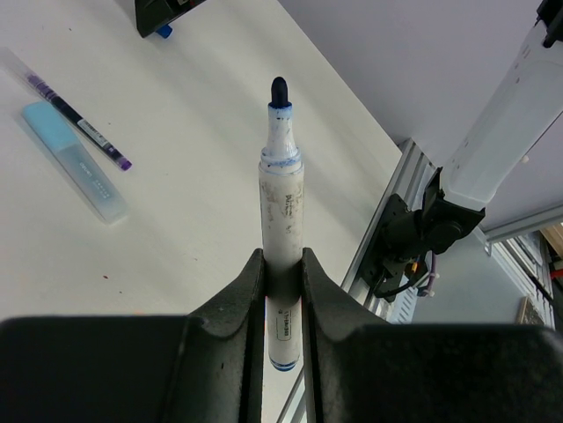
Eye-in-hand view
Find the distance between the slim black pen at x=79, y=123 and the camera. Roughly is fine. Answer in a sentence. From the look of it, the slim black pen at x=79, y=123 is 31 cm from the camera.
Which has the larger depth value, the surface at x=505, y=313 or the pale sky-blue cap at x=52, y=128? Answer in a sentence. Of the two, the surface at x=505, y=313 and the pale sky-blue cap at x=52, y=128, the farther is the surface at x=505, y=313.
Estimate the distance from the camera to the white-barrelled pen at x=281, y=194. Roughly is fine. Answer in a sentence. Looking through the camera, the white-barrelled pen at x=281, y=194 is about 11 cm away.
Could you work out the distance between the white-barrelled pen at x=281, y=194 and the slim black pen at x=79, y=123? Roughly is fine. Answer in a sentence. distance from the white-barrelled pen at x=281, y=194 to the slim black pen at x=79, y=123 is roughly 29 cm
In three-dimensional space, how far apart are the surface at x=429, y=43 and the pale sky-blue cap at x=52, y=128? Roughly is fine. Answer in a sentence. The distance separating the surface at x=429, y=43 and the pale sky-blue cap at x=52, y=128 is roughly 62 cm.
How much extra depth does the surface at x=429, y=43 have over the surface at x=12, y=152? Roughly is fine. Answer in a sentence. The depth of the surface at x=429, y=43 exceeds that of the surface at x=12, y=152 by 35 cm.
